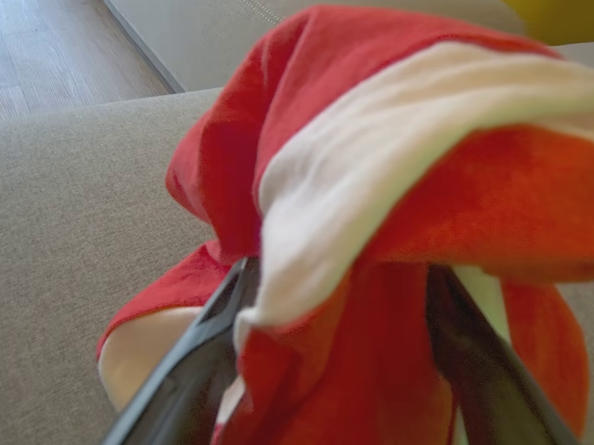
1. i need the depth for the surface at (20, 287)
17 centimetres
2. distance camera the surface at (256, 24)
50 centimetres
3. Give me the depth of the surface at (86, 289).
17 centimetres
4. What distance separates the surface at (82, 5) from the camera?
118 centimetres
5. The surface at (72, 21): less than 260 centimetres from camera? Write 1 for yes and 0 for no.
1
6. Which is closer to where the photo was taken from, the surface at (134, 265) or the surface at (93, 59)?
The surface at (134, 265)
